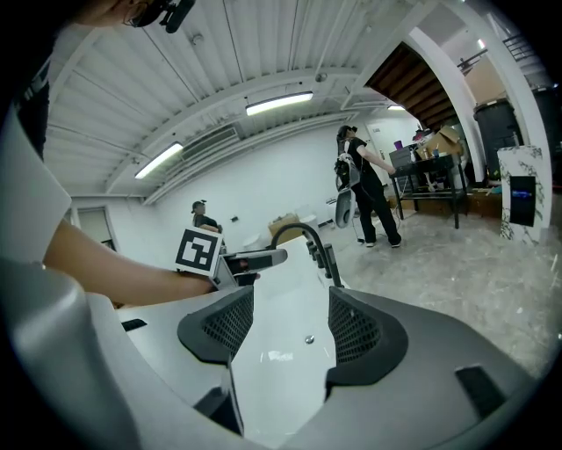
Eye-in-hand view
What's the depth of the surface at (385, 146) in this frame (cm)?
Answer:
323.5 cm
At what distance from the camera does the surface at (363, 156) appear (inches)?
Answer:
46.5 in
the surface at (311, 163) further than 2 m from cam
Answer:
yes
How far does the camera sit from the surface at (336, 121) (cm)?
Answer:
291.5 cm
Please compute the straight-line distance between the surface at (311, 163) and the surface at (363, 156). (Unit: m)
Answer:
2.153 m
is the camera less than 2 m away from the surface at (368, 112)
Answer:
no
